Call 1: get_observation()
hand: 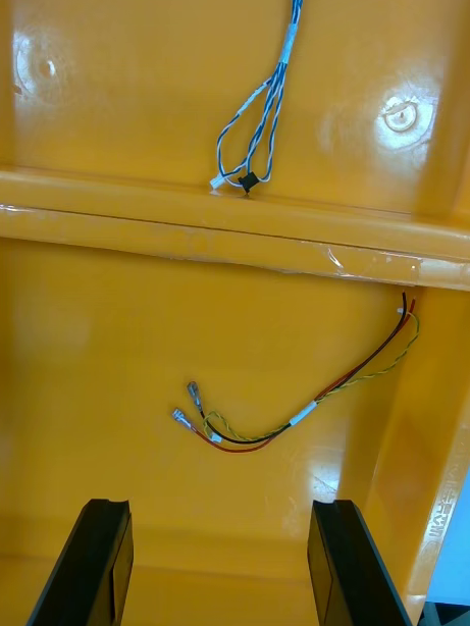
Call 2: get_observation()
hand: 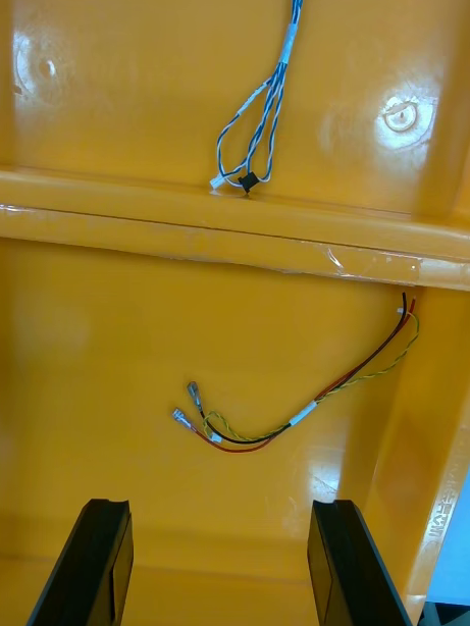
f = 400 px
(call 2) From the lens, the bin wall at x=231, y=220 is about 19.3 centimetres away.
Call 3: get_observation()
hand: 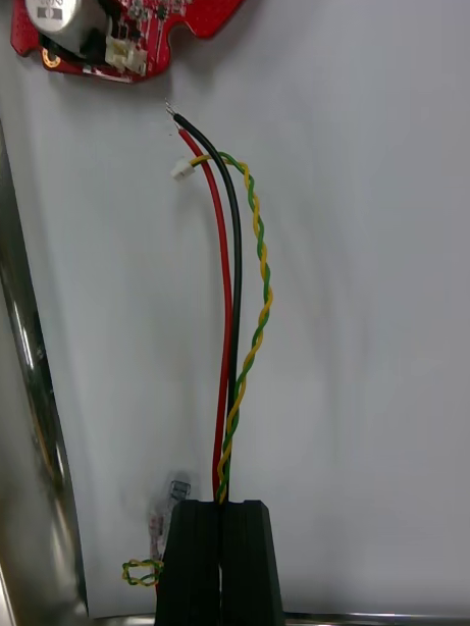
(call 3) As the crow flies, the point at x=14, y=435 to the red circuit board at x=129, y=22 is 13.3 centimetres.
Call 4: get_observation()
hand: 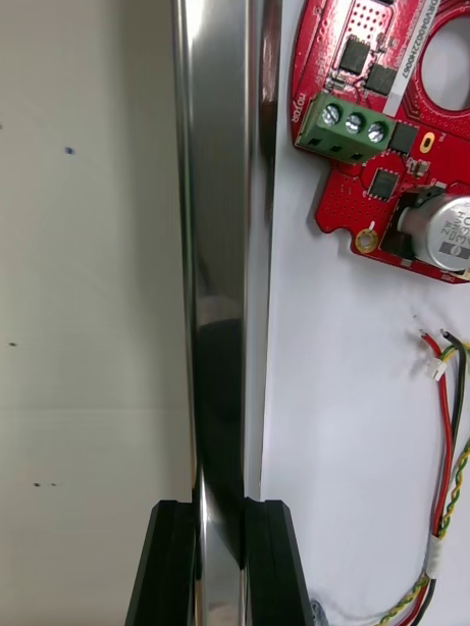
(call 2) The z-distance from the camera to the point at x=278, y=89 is 23.4 centimetres.
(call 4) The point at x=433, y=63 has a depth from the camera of 11.6 centimetres.
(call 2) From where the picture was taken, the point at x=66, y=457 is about 29.8 centimetres away.
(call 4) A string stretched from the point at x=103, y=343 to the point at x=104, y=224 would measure 4.0 centimetres.
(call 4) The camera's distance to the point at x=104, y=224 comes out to 11.9 centimetres.
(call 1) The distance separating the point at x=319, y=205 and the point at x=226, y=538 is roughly 26.8 centimetres.
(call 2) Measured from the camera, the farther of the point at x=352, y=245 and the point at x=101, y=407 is the point at x=101, y=407.
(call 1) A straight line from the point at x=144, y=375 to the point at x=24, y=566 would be 19.7 centimetres long.
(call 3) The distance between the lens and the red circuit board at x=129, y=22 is 10.5 centimetres.
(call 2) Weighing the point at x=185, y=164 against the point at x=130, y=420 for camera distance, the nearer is the point at x=185, y=164.
